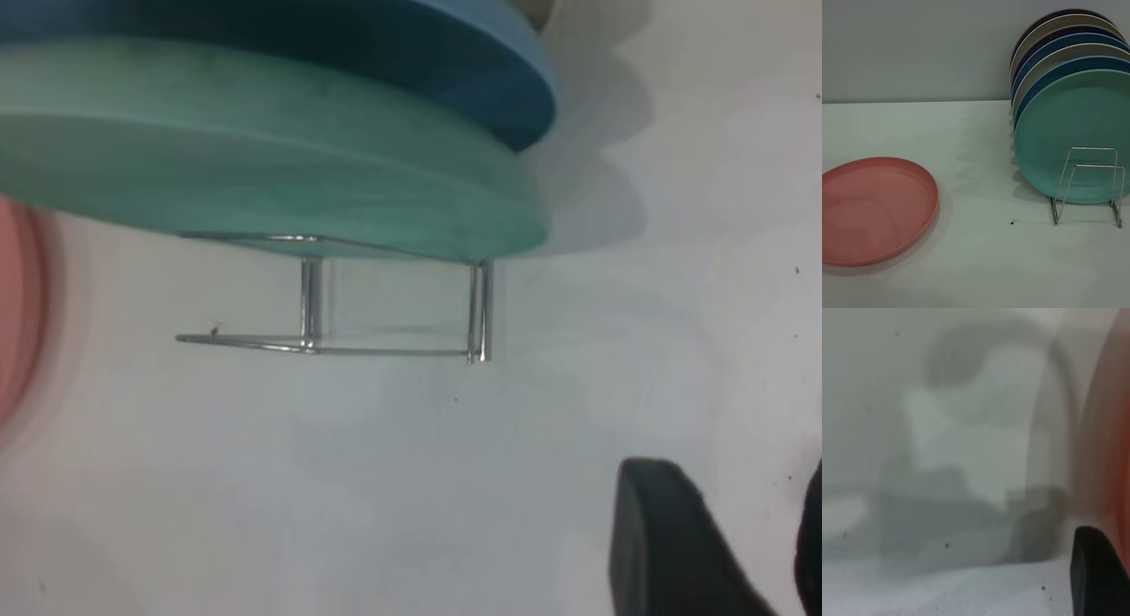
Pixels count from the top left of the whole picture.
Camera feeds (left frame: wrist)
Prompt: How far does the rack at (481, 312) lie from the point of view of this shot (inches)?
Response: around 14.1 in

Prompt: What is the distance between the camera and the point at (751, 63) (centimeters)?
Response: around 31.5 cm

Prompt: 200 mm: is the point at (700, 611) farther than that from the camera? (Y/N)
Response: N

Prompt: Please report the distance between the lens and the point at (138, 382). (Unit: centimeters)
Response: around 44.7 cm

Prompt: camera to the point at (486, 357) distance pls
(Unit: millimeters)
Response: around 357 mm

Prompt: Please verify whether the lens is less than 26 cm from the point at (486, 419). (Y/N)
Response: N

